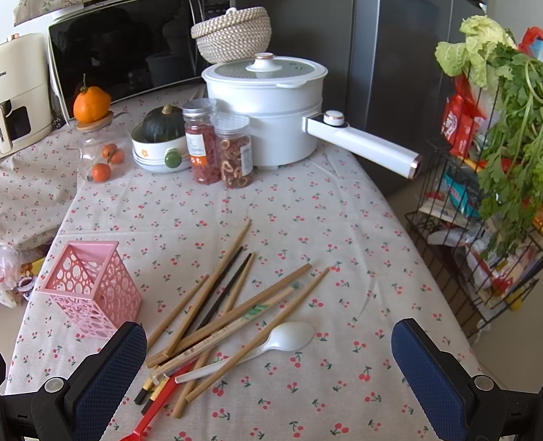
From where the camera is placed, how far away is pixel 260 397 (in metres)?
0.245

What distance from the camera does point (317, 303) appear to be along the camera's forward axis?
331mm

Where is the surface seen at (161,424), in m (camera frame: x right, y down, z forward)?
(-0.110, 0.200, 0.216)

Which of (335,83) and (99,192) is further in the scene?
(335,83)

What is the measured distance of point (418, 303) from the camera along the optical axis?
0.318m

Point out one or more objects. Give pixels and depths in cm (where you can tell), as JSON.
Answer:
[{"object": "pink perforated utensil holder", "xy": [92, 288]}, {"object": "red plastic spoon", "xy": [141, 427], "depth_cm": 20.4}, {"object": "white plastic spoon", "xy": [270, 345], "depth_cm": 28.4}, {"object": "white electric pot", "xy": [266, 89], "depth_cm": 42.7}, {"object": "wire rack", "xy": [472, 231]}]

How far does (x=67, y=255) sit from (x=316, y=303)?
0.986ft

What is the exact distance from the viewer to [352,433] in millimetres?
208

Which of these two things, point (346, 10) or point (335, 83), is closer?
point (346, 10)

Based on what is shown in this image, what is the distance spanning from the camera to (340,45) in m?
0.609

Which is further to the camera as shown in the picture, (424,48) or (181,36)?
(424,48)

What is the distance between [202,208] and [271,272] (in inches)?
6.76

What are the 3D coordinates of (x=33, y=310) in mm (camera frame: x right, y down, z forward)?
(-349, 127, 298)

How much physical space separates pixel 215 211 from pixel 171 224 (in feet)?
0.242

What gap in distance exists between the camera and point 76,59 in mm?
451

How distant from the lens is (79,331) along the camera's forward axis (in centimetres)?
28.7

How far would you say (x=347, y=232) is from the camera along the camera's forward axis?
1.389ft

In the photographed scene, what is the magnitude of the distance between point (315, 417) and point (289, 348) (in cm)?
8.0
